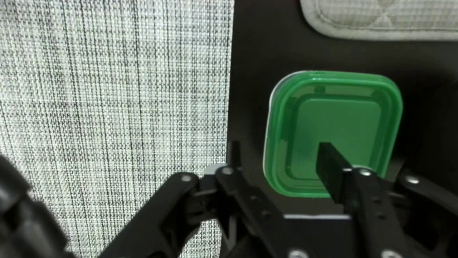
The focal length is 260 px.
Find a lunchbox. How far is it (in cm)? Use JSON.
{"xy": [273, 102], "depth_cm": 16.9}
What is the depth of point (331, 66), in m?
0.20
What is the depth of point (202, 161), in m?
0.21
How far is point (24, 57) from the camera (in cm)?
17.9
